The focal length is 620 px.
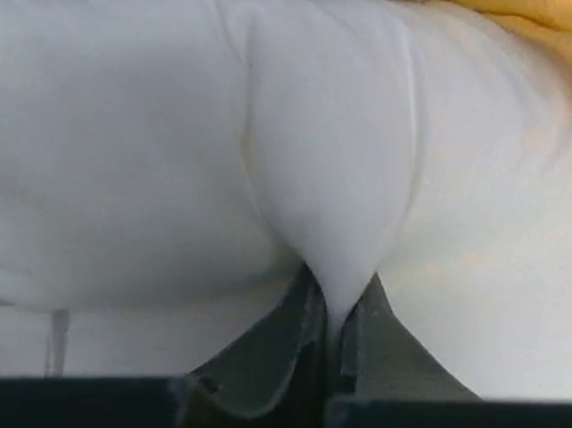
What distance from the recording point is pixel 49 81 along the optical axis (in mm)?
143

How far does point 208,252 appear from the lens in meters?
0.148

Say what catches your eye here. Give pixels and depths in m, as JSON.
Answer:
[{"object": "white pillow", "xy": [106, 167], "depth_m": 0.146}]

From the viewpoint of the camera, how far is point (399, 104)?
0.472 ft

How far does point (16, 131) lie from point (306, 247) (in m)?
0.070

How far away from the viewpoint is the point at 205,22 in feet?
0.463

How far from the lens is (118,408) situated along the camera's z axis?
35 millimetres

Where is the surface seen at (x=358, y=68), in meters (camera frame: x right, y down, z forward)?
(0.017, -0.034, 0.143)

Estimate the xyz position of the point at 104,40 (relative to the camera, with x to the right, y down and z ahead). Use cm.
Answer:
(-3.9, -3.8, 14.1)

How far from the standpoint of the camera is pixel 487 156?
149mm

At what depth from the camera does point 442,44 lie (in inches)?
5.92

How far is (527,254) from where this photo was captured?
15.4 cm

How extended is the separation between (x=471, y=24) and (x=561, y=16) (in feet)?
0.085

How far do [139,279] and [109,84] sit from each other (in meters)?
0.045

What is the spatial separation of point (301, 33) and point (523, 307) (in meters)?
0.088
